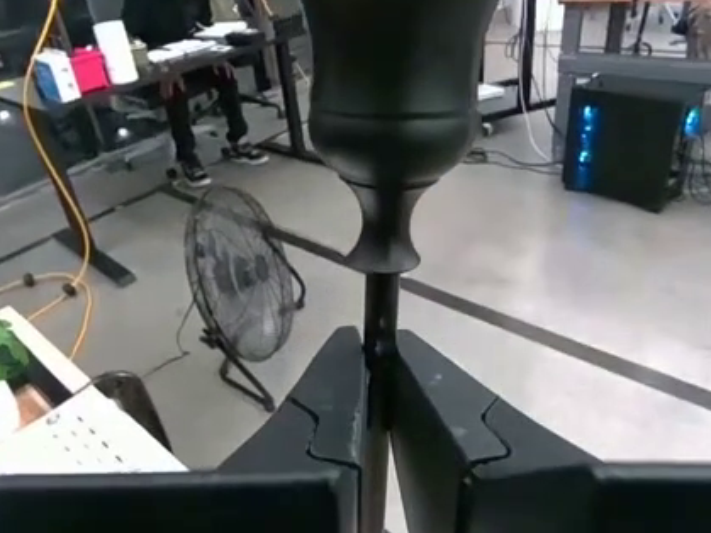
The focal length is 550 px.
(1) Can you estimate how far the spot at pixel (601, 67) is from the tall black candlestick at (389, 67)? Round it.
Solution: 2.7 meters
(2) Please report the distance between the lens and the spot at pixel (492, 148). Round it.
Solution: 3.0 meters
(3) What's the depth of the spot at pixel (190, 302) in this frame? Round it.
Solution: 2.1 meters
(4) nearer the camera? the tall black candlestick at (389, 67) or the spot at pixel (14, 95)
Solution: The tall black candlestick at (389, 67)
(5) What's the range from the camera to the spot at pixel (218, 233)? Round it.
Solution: 1.6 meters
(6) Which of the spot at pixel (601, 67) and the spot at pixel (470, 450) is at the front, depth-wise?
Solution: The spot at pixel (470, 450)
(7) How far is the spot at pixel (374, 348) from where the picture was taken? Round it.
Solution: 0.1 meters
